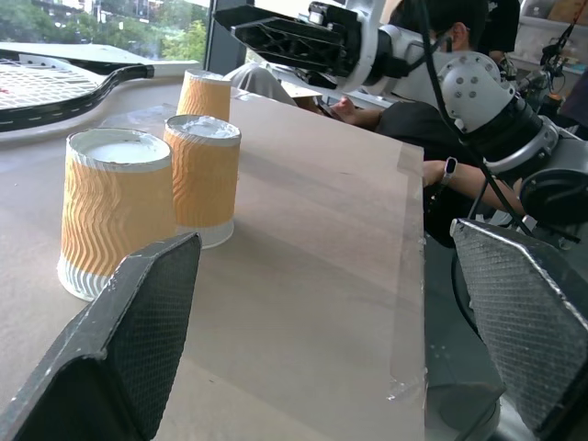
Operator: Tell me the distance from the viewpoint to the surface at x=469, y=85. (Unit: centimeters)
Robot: Approx. 31.0 centimeters.
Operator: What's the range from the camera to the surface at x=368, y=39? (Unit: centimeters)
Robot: Approx. 29.0 centimeters.
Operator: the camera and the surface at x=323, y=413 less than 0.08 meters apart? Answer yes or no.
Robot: No.
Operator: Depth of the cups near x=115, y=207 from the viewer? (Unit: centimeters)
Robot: Approx. 19.1 centimeters.
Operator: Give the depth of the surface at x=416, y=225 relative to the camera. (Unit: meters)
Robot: Approx. 0.406 meters.
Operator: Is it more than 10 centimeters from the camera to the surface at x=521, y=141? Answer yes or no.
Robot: Yes.
